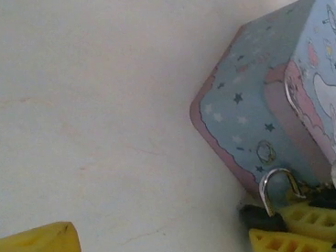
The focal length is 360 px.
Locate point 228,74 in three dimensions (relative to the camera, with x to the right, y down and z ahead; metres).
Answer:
(0.040, -0.034, 0.236)

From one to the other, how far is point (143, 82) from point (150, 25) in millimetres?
41

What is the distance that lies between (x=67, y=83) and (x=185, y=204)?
99 millimetres

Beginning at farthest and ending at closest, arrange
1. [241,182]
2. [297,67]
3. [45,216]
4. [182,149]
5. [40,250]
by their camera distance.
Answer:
[241,182] > [182,149] > [297,67] > [45,216] > [40,250]

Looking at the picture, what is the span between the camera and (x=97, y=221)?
183 mm

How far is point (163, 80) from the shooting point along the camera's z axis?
22.9 centimetres

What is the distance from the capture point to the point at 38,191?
0.17 m

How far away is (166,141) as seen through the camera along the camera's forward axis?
8.71 inches

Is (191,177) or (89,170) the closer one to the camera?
(89,170)

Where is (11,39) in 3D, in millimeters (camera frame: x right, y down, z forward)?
(-72, -40, 171)

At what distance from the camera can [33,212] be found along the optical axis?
0.541 ft

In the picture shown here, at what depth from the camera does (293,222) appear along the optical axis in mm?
223

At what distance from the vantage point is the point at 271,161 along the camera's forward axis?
225 mm

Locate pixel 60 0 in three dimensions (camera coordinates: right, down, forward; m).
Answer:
(-0.056, -0.066, 0.191)

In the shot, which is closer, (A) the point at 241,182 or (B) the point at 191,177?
(B) the point at 191,177

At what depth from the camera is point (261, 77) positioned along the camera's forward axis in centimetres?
20.0

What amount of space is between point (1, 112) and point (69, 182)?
0.145 ft

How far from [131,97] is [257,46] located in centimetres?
9.5

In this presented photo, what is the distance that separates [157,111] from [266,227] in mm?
102

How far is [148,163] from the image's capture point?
0.689 ft

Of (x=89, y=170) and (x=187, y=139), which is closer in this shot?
(x=89, y=170)

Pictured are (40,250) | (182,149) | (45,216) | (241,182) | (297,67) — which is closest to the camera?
(40,250)

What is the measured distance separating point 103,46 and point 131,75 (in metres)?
0.02
